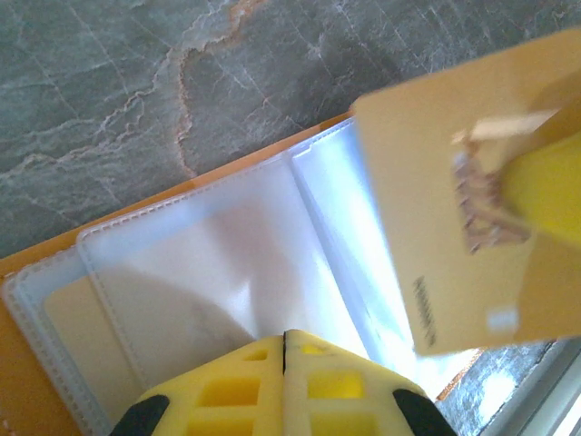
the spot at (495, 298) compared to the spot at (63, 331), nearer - the spot at (63, 331)
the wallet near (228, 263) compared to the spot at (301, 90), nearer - the wallet near (228, 263)
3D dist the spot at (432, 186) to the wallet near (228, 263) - 0.059 m
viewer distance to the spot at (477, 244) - 0.100 m
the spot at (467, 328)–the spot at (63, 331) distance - 0.109 m
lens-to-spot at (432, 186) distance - 0.097 m
